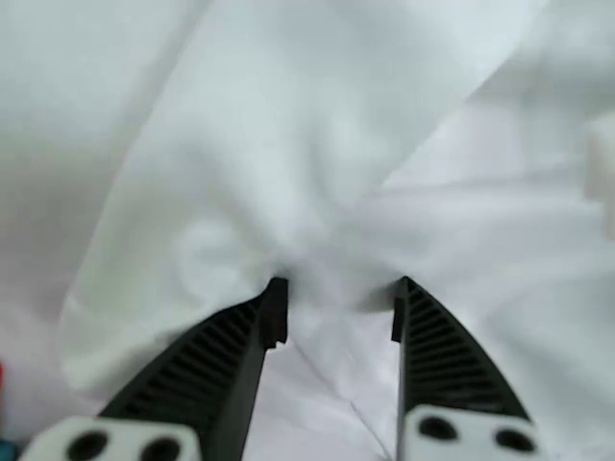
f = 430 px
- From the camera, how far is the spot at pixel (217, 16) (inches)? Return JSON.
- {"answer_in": 3}
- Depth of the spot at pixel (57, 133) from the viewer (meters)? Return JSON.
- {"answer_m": 0.09}
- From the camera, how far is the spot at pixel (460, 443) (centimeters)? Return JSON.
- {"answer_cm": 8}
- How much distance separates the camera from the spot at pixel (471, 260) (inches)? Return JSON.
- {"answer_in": 5}
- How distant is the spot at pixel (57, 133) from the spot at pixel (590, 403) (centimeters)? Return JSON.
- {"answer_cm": 19}
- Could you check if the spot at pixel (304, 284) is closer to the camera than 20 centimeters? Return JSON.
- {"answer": true}
